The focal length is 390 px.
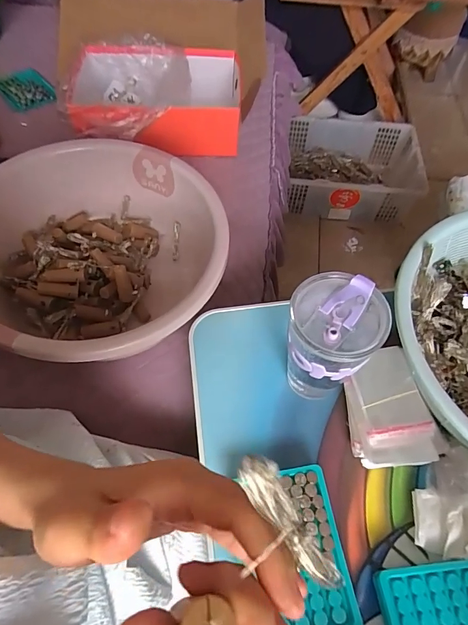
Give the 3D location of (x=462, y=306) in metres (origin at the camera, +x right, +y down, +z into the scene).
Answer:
(0.248, -0.006, 0.424)

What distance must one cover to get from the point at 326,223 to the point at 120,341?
1.015 meters

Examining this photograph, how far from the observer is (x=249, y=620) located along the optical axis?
0.395 feet

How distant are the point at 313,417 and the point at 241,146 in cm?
59.2

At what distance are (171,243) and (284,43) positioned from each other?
38.79 inches

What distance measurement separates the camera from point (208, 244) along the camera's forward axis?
585mm

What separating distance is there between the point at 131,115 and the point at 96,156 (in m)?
0.128

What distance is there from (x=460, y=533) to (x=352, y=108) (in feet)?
4.535

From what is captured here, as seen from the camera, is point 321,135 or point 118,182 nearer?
point 118,182

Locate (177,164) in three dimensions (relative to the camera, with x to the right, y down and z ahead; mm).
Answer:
(-80, -210, 552)

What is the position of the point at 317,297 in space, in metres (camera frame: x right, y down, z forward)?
(0.075, -0.014, 0.349)

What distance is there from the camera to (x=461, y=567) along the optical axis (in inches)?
13.28

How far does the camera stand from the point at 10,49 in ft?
3.591

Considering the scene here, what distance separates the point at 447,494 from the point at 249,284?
375 millimetres

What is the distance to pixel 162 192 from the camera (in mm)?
591

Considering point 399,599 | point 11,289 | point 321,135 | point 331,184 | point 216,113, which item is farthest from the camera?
point 321,135

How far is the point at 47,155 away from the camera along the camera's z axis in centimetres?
55.1

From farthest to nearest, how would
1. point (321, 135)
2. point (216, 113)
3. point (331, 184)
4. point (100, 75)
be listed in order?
point (321, 135) → point (331, 184) → point (100, 75) → point (216, 113)

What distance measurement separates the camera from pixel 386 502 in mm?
387

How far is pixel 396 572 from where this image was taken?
338 millimetres

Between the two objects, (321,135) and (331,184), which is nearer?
(331,184)

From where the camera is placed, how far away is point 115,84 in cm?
78.8

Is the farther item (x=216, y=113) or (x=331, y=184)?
(x=331, y=184)
